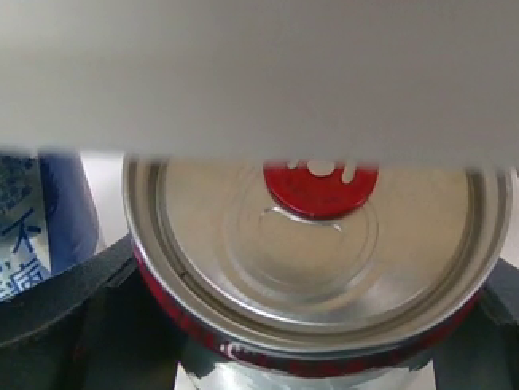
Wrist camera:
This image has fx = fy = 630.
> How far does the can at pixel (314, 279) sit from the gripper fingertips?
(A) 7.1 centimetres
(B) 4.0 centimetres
(A) 7.1 centimetres
